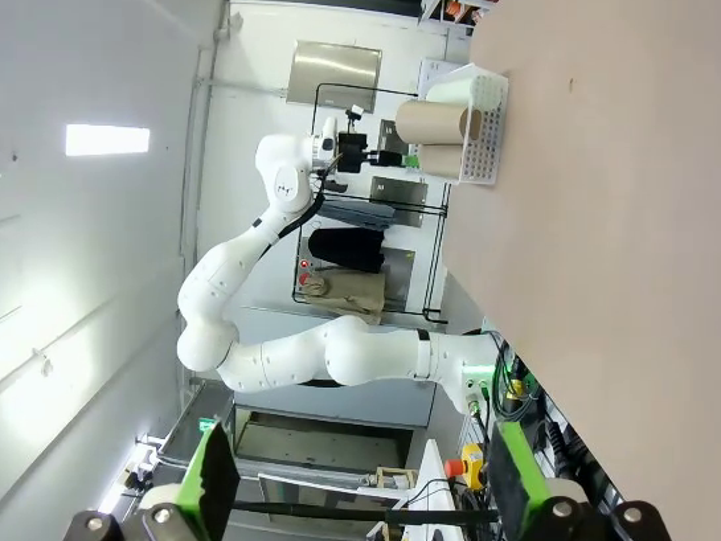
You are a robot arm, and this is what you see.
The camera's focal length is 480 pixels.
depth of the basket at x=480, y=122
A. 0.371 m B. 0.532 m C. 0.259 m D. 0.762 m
D
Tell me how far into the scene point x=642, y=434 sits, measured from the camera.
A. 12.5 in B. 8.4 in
A
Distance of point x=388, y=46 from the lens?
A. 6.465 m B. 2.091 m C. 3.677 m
C
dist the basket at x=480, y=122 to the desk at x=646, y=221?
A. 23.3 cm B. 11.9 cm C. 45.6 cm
C
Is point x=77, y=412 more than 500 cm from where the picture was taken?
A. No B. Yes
A
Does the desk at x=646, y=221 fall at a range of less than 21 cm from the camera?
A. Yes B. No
B
